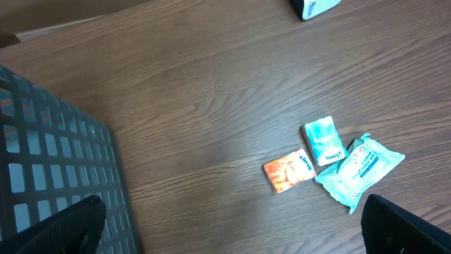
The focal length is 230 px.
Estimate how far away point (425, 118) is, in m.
0.397
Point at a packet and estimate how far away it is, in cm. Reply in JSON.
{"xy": [351, 176], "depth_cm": 36.8}
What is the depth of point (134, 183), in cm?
42.9
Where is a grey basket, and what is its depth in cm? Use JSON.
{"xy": [60, 161], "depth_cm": 25.4}
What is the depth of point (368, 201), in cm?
8.5
